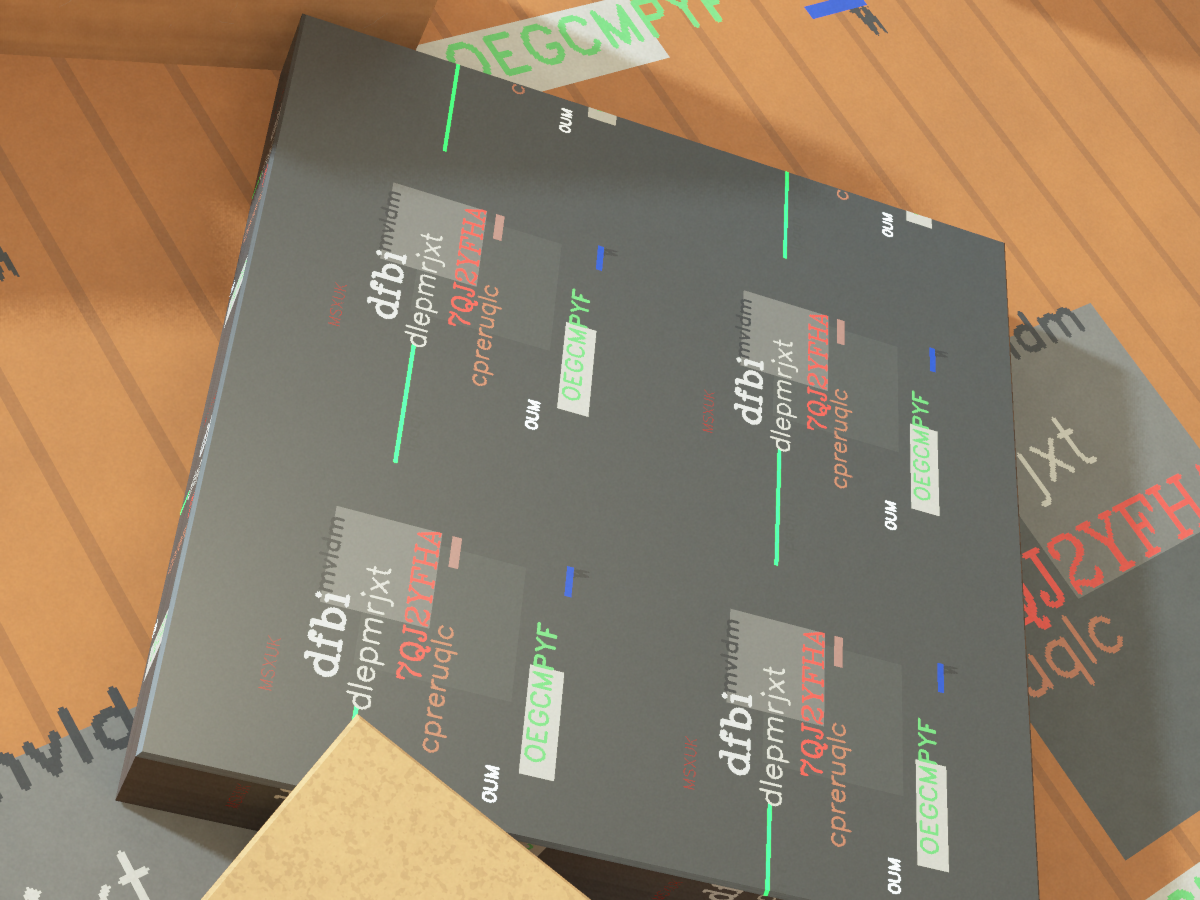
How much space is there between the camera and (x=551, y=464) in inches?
15.26

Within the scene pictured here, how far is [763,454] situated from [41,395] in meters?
0.144

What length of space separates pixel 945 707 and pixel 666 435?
0.077 metres

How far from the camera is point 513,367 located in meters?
0.396

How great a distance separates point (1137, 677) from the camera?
0.444m

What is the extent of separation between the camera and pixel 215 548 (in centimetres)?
35.1

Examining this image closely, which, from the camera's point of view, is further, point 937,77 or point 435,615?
point 937,77

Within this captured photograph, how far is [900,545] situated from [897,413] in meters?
0.033

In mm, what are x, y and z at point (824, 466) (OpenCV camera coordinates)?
(47, 3, 413)

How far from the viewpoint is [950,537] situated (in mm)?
416

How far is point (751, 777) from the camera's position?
36.8 cm

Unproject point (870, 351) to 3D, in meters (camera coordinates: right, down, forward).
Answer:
(0.059, -0.022, 0.435)

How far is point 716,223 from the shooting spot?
43.7cm

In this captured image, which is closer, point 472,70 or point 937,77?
point 472,70

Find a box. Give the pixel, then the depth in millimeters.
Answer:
(602, 501), 388 millimeters

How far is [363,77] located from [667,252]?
75 millimetres

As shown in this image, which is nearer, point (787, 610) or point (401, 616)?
point (401, 616)

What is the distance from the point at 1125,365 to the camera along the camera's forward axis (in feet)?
1.623
